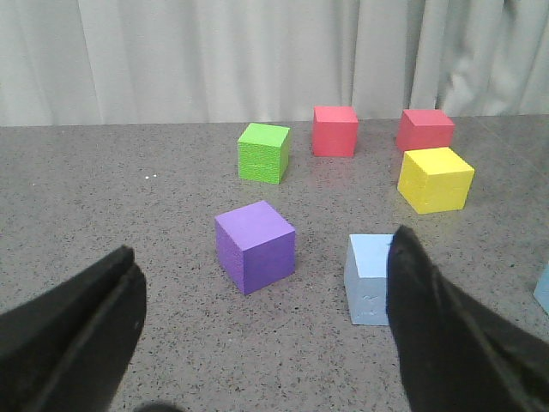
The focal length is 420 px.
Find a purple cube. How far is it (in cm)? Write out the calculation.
Pixel: (254, 236)
Opposite edges: (244, 207), (270, 284)
Apparent span = √((270 - 244)² + (284 - 207)²) = 81 px
Real span ≈ 8.1 cm
Distance from the camera = focal length × real span / apparent span = 420 × 8.1 / 81 = 42.0 cm
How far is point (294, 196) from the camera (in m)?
0.562
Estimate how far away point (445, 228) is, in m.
0.510
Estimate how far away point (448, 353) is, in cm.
8.3
